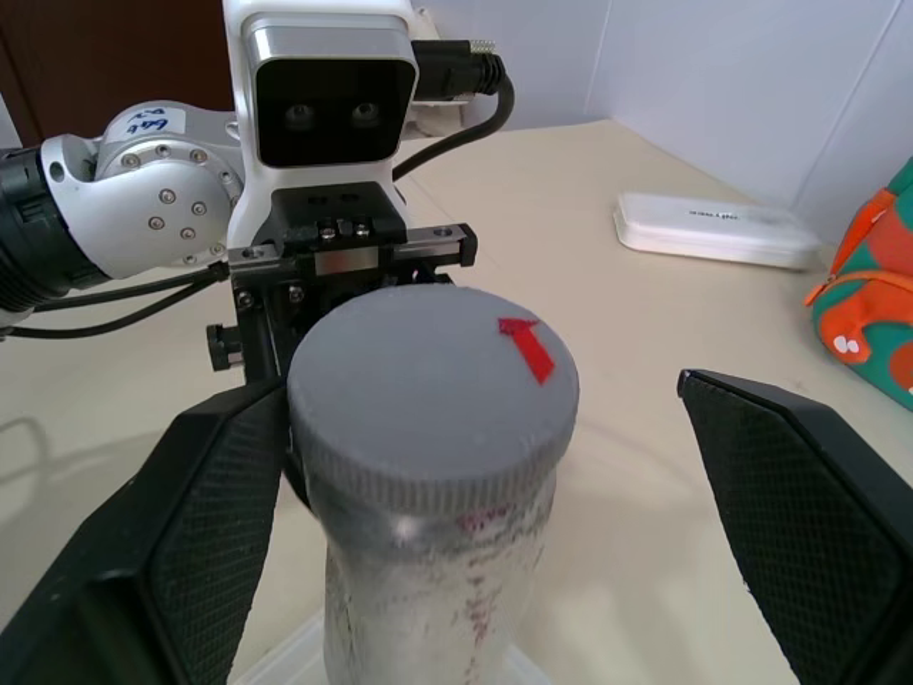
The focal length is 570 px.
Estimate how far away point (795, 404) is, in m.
0.077
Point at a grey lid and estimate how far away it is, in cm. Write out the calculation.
Position in the image: (422, 414)
Endpoints: (290, 400), (577, 400)
Span in pixels = 577 - 290 = 287 px
Real span ~ 4.6 cm
Depth = focal length * real span / span in pixels = 570 * 4.6 / 287 = 9.1 cm
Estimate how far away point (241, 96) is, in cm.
13.9
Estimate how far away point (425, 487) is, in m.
0.078
